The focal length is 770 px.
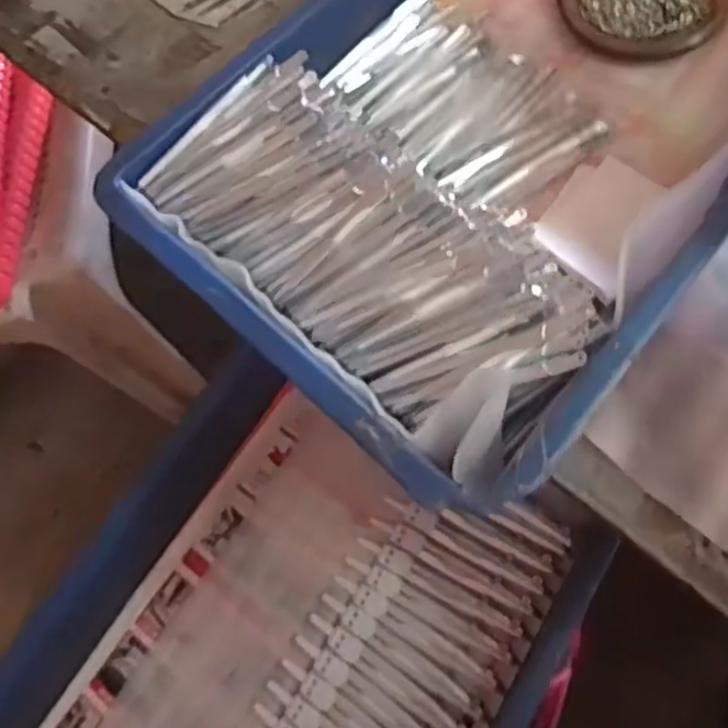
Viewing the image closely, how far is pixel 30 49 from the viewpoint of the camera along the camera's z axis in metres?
0.60

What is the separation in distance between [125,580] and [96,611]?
0.98 inches

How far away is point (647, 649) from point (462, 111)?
725mm

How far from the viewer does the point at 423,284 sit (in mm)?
386

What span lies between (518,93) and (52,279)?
1.897 feet

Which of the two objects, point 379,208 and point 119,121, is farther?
point 119,121

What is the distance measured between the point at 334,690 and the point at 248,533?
122 mm

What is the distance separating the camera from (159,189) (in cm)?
44.5

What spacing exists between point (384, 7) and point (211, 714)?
1.578ft

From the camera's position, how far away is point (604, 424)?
0.40 meters

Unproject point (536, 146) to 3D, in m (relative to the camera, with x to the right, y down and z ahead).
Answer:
(0.107, -0.135, 0.454)

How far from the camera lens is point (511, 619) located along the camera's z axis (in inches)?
21.40

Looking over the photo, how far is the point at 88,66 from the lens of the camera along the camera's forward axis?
1.904 feet

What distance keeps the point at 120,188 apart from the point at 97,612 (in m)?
0.32

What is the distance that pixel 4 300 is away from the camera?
850mm

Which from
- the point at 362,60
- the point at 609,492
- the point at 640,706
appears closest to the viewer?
the point at 609,492

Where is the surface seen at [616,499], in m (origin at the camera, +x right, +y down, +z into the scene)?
(0.129, 0.066, 0.396)

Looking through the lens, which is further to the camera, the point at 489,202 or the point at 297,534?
the point at 297,534

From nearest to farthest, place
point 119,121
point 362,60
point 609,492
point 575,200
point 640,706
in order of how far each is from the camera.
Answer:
point 609,492 → point 575,200 → point 362,60 → point 119,121 → point 640,706

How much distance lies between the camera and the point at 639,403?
15.92 inches

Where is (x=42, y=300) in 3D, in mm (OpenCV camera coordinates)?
(-328, -75, 863)

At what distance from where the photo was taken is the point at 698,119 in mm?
435

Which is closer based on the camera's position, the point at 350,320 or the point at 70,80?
the point at 350,320
